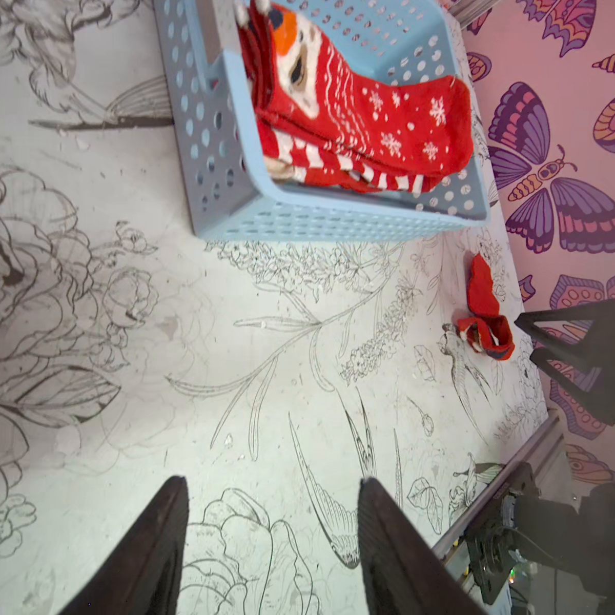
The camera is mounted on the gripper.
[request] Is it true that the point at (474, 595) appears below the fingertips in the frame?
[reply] Yes.
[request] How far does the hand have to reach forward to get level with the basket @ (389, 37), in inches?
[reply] Roughly 14.5 inches.
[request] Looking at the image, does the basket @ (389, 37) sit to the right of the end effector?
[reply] Yes.
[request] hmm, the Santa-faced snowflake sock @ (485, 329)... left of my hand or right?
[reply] Right.
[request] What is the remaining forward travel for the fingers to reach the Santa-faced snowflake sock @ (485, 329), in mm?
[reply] Roughly 291 millimeters.
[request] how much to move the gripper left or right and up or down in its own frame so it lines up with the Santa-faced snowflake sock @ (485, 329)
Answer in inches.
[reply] Right: 9.9 inches, down: 5.0 inches.
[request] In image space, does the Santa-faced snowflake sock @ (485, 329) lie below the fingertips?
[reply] No.
